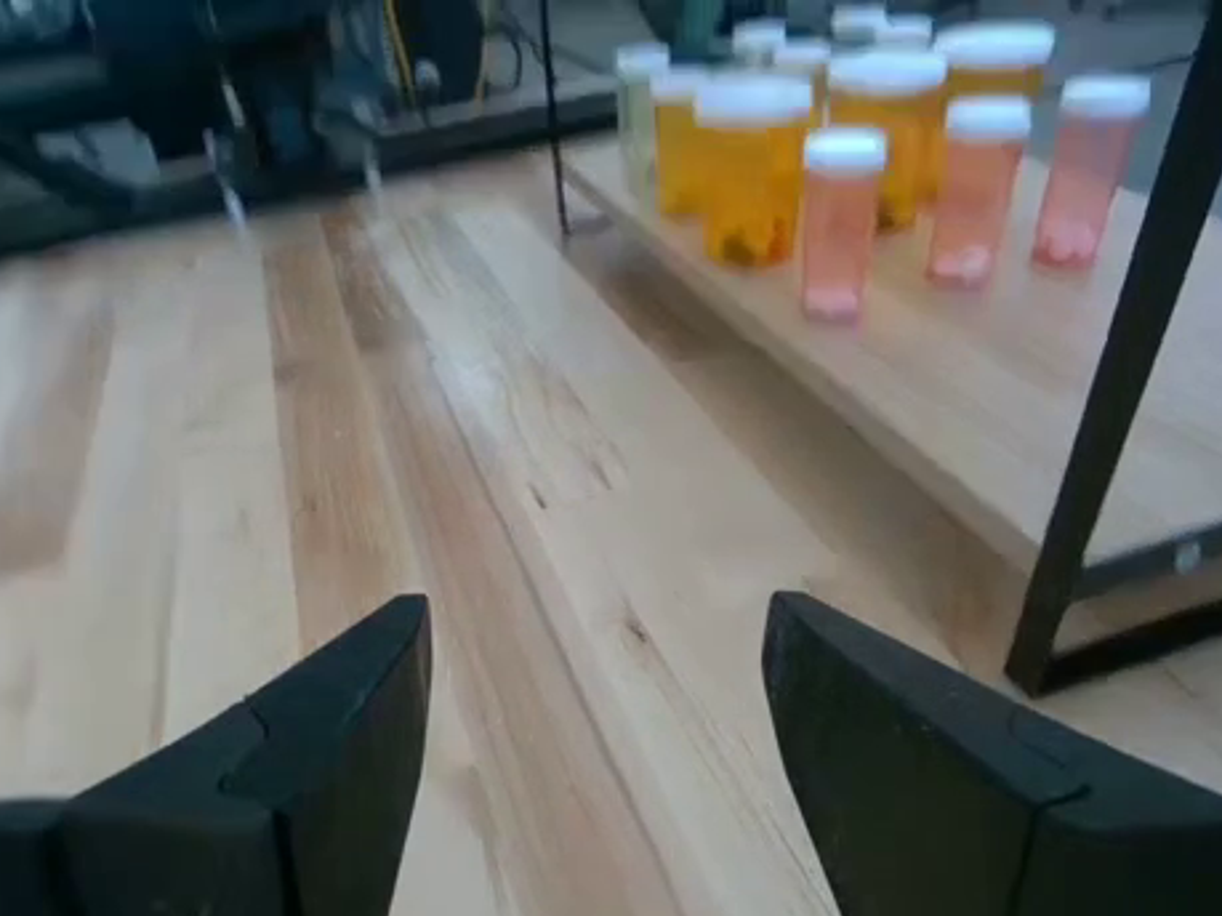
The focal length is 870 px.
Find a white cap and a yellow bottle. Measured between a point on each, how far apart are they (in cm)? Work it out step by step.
White cap: at (1106, 94), depth ~ 30.0 cm
Yellow bottle: at (887, 81), depth ~ 33.4 cm
Offset across the image ~ 6.6 cm
Depth offset = 33.4 - 30.0 = 3.4 cm
Total distance = sqrt(offset across the image**2 + depth offset**2) = sqrt(6.6**2 + 3.4**2) = 7.4 cm
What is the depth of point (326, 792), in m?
0.068
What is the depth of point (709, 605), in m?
0.274
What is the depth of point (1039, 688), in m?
0.230
